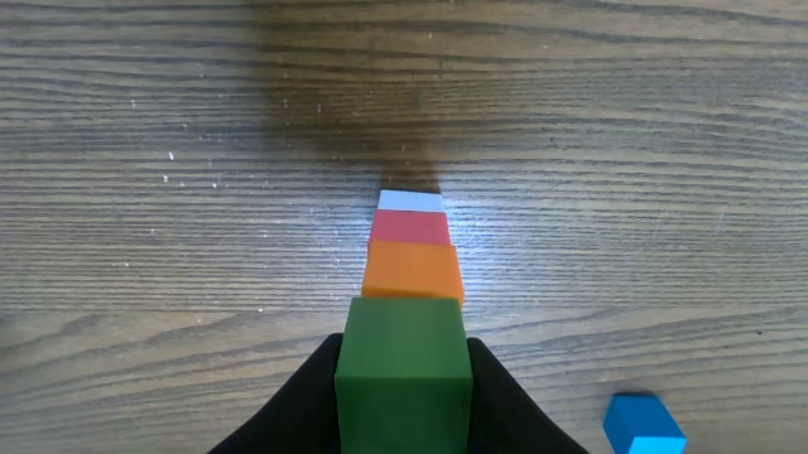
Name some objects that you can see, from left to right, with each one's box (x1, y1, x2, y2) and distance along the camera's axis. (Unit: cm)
- orange cube: [361, 241, 465, 305], 11.9 cm
- light blue cube: [377, 189, 444, 212], 16.3 cm
- blue cube: [603, 395, 687, 454], 20.7 cm

